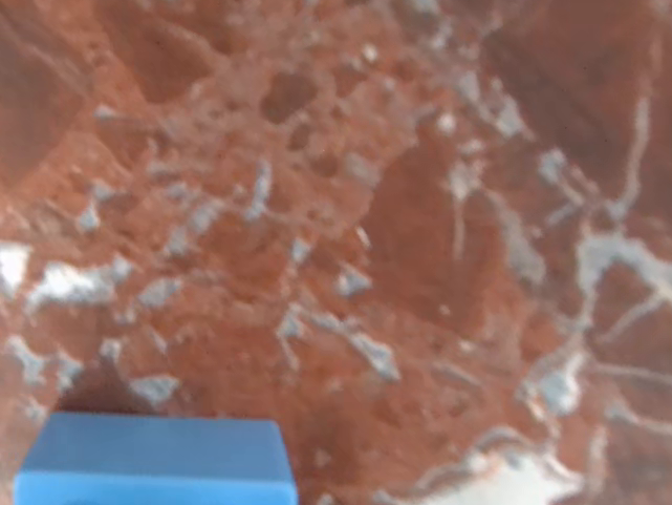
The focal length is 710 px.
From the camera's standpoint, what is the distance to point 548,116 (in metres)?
0.10

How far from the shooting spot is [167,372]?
0.09m

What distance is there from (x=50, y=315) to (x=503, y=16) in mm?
68

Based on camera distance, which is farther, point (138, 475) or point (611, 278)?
point (611, 278)

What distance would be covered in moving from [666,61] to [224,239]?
5.7 centimetres

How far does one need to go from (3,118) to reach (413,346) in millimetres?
61

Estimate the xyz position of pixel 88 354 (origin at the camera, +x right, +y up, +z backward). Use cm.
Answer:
(-3.4, -1.3, -9.2)

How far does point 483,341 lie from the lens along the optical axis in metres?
0.10

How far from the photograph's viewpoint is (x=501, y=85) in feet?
0.32

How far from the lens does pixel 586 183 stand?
0.10 meters

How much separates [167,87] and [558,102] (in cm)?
4.9

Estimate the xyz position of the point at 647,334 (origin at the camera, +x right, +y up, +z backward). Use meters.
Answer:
(0.037, -0.009, -0.104)

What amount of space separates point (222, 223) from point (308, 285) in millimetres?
14

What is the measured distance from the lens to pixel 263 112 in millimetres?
92

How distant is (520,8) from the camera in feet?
0.32

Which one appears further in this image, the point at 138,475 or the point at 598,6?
the point at 598,6

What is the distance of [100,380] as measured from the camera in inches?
3.65

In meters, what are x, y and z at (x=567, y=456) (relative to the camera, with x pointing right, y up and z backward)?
(0.028, -0.025, -0.105)

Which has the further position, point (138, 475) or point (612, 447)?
point (612, 447)

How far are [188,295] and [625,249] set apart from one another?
0.181 ft

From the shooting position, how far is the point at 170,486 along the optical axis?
7.7 centimetres
